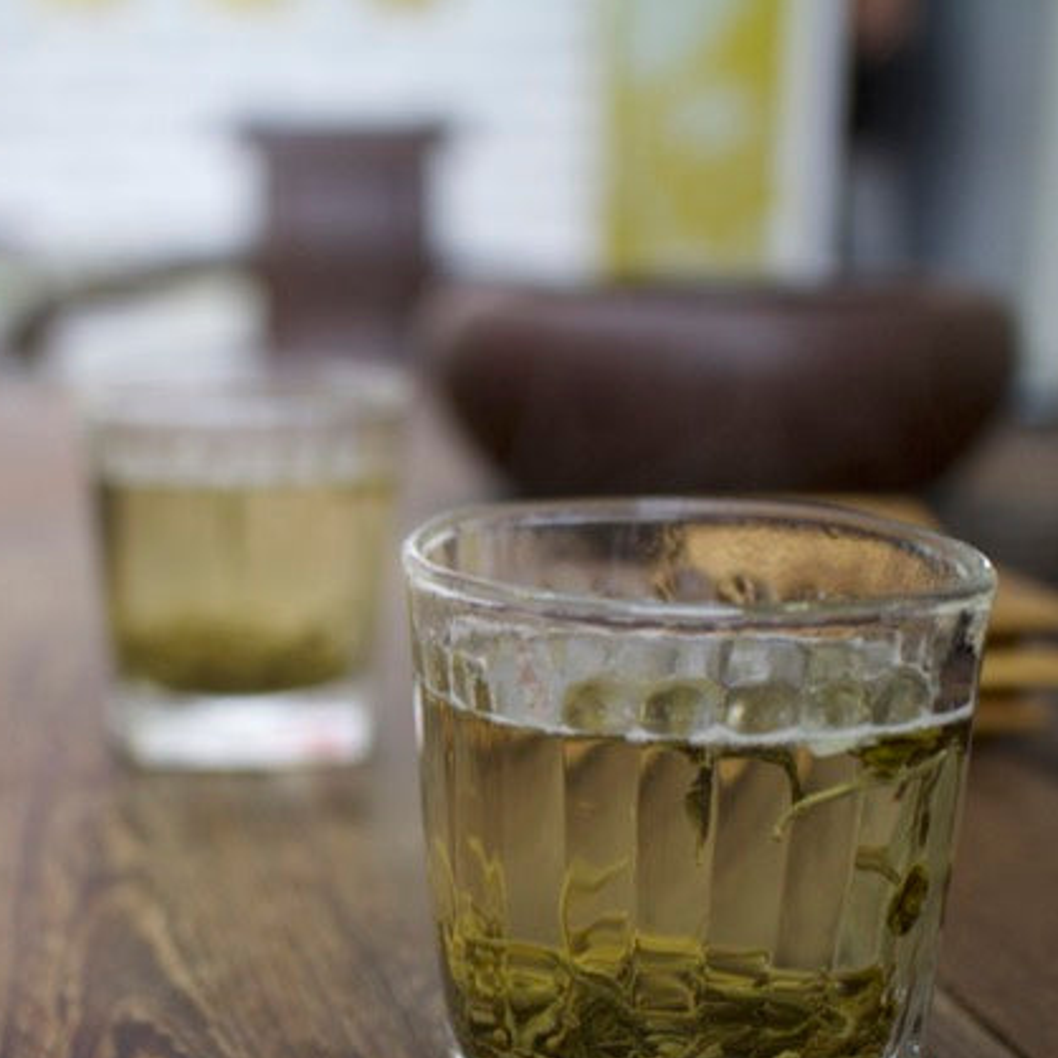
(1) Find the depth of the glass rim at pixel (689, 616). Answer in centimeters.
Solution: 38.2 centimeters.
(2) How far from the camera would you say the clear drinking glass at pixel (692, 833) is in centimeters?
Solution: 39.9 centimeters.
(3) What depth does the camera see the brown wooden bowl at in centimeters?
Solution: 85.6 centimeters.
(4) How far away does pixel (836, 699) sit from the point where this was shot in centimeters?
Solution: 39.2 centimeters.
(5) What's the camera depth reading for pixel (208, 492) in centimeters?
Solution: 61.9 centimeters.
(6) Tell me the distance from the camera to pixel (547, 196). Answer in centimeters.
Solution: 266.7 centimeters.
(7) 70 centimeters: is pixel (628, 803) farther than that from the camera?
Solution: No.
